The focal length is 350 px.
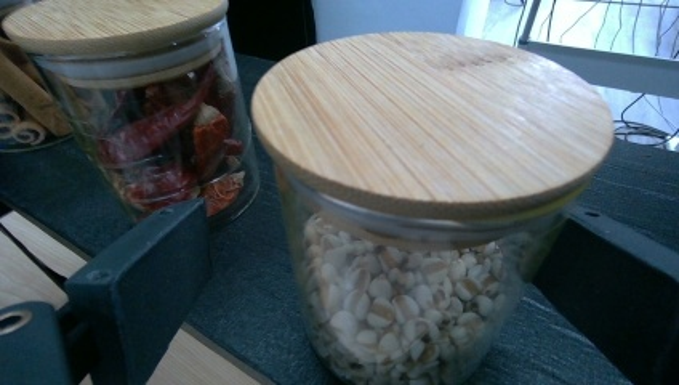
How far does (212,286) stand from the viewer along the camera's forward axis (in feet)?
0.40

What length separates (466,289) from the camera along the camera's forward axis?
0.206 ft

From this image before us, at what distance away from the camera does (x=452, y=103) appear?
0.06 meters

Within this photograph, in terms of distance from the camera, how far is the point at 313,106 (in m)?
0.06

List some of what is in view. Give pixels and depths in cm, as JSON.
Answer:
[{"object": "round bamboo lid", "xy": [433, 116], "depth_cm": 5.8}]

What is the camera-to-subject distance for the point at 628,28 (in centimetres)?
160.0

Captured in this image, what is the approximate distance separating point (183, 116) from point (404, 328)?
9.2 centimetres

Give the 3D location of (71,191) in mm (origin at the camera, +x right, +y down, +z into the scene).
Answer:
(-125, 0, 161)

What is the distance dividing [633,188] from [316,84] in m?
0.17

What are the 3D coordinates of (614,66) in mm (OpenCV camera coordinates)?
(1098, -503, 1379)

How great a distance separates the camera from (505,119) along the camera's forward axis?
57mm

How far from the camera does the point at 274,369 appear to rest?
10.1 centimetres

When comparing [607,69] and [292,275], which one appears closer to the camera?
[292,275]

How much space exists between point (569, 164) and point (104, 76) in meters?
0.11

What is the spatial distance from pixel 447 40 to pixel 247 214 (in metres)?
0.10

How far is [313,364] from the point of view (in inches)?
4.00

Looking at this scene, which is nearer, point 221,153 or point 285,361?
point 285,361

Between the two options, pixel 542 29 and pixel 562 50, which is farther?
pixel 542 29
